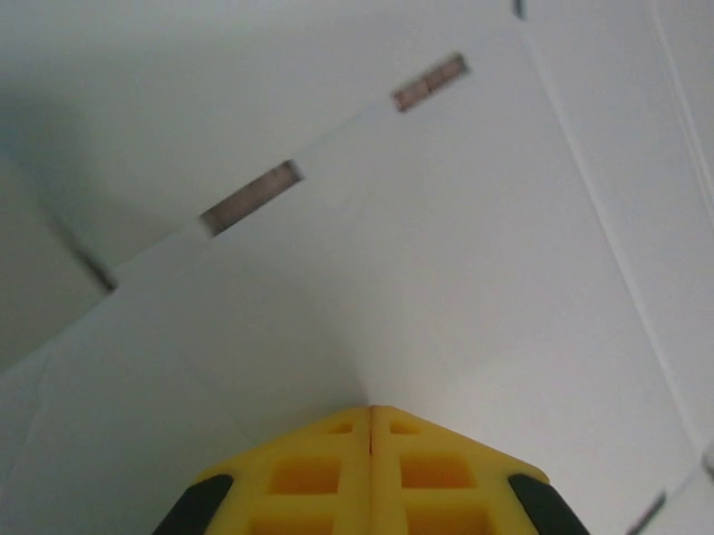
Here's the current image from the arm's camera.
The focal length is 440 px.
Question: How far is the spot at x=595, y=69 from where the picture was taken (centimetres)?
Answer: 11.0 centimetres

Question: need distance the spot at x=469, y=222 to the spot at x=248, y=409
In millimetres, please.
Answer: 62 millimetres

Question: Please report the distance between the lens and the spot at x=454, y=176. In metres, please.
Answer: 0.098 metres

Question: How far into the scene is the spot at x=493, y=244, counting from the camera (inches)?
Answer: 4.1 inches

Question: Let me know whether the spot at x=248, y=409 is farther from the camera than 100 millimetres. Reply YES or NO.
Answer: NO

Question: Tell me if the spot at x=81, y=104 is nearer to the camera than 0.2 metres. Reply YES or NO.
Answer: YES

